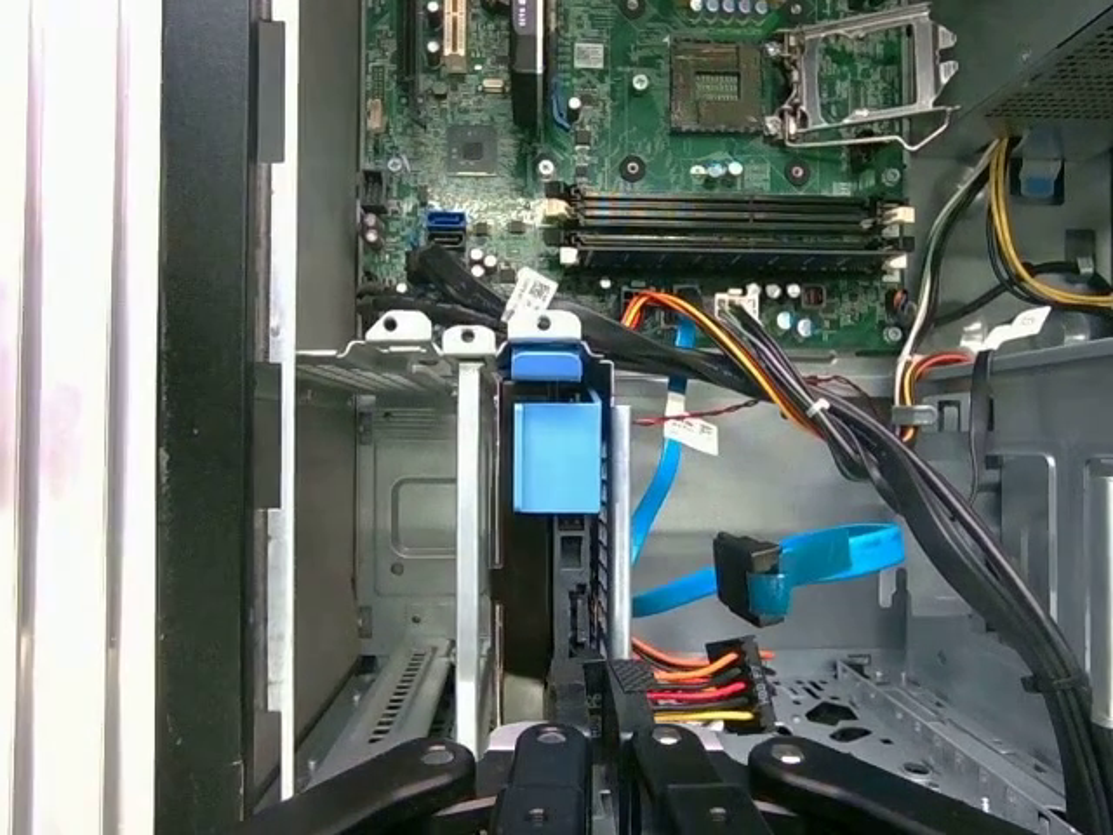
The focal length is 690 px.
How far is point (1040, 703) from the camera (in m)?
0.229
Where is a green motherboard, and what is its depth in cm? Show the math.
Position in the image: (663, 87)
Edges: (363, 170), (904, 176)
Span in pixels = sqrt((904 - 363)**2 + (176 - 170)**2) = 541 px
Real span ~ 24.0 cm
Distance = focal length * real span / span in pixels = 690 * 24.0 / 541 = 30.6 cm
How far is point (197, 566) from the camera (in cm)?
14.3
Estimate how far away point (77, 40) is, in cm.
31.8
